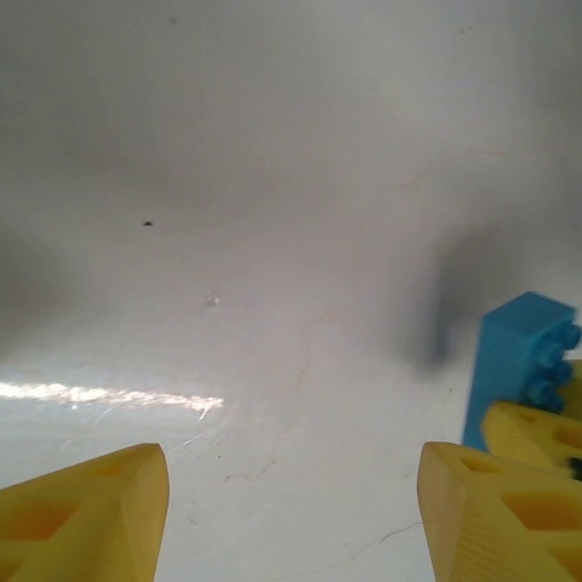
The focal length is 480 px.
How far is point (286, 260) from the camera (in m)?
0.152
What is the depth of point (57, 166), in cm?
10.6
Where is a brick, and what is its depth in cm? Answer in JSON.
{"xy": [520, 364], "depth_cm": 16.2}
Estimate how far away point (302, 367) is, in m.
0.170
